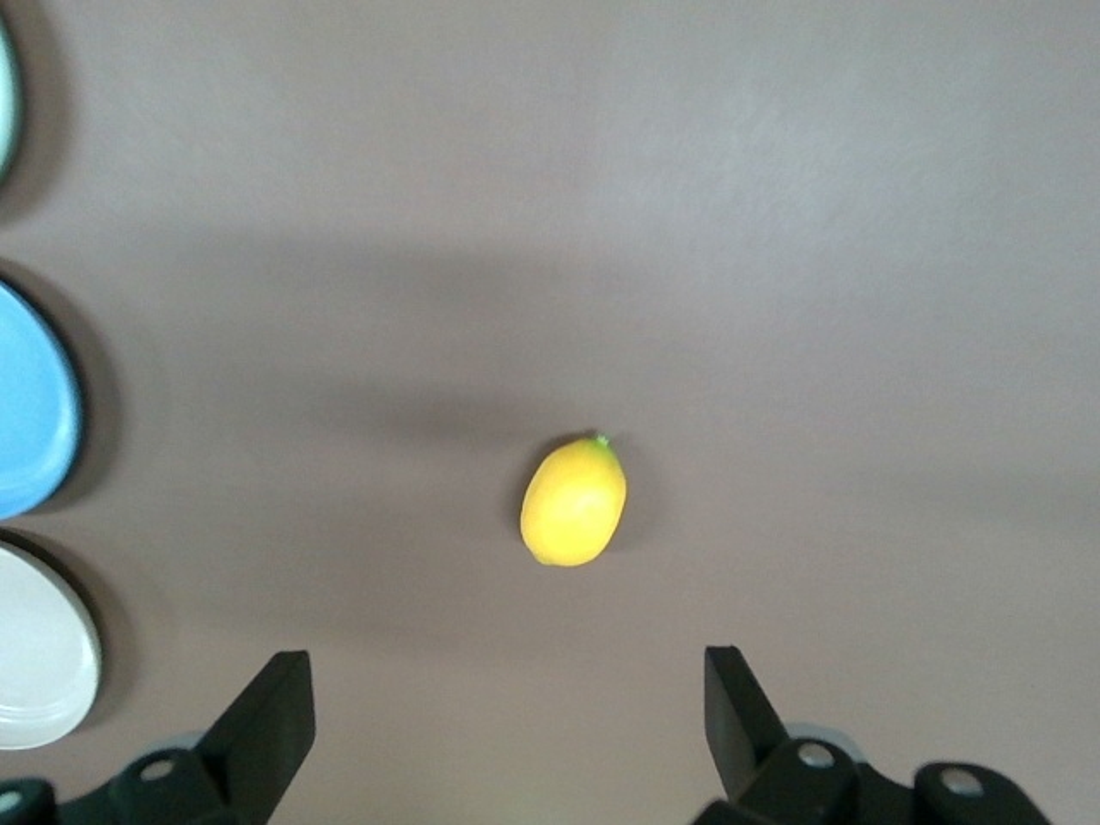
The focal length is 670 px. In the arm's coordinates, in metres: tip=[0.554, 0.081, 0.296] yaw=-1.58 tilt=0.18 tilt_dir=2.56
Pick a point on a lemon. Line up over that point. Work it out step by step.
Lemon: pixel (574, 502)
Going straight down, the gripper lands at: (577, 385)
Gap right in the picture ≈ 0.002 m
Gap up in the picture ≈ -0.056 m
Picture right, in the arm's axes = (cos(yaw), sin(yaw)) = (cos(-1.58), sin(-1.58)) = (-0.009, -1.000)
Picture up, in the arm's axes = (-sin(yaw), cos(yaw)) = (1.000, -0.009)
Move = gap right * picture right + gap up * picture up = 0.002 * (-0.009, -1.000) + (-0.056) * (1.000, -0.009) = (-0.056, -0.001) m
New position = tip + move = (0.554, 0.081) + (-0.056, -0.001) = (0.498, 0.080) m
Distance to move = sqrt((-0.056)^2 + (-0.001)^2) = 0.056 m
Already lined up (within 0.02 m)? 0.056 >= 0.02, so no
